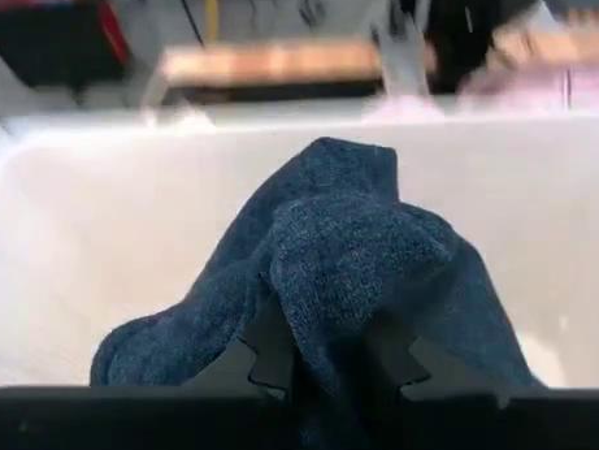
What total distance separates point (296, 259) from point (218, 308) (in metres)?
0.03

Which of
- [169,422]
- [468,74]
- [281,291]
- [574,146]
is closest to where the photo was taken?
[169,422]

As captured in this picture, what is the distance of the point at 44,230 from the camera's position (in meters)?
0.24

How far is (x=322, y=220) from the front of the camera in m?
0.09

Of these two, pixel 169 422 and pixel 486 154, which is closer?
pixel 169 422

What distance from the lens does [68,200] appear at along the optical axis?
0.828ft

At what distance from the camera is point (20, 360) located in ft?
0.73

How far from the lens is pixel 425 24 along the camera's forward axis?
0.45 metres

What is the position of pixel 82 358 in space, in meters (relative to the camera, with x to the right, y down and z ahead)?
(-0.146, 0.090, 0.274)

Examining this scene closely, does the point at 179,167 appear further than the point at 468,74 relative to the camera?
No

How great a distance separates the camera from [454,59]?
459 mm

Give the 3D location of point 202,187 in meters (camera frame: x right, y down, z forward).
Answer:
(-0.059, -0.022, 0.253)

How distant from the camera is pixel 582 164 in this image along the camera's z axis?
0.22 m

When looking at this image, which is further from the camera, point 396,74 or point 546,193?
point 396,74

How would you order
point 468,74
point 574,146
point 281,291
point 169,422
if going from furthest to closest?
point 468,74 → point 574,146 → point 281,291 → point 169,422

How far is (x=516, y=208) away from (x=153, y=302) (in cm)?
28.5

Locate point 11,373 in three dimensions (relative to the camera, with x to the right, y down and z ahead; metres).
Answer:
(-0.156, 0.080, 0.218)

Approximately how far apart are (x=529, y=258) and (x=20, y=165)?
1.023ft

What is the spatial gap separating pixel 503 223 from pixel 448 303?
180 mm

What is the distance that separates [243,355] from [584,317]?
305mm

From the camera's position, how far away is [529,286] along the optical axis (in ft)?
0.98

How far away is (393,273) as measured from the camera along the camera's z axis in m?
0.09

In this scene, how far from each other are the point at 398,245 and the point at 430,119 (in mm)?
143
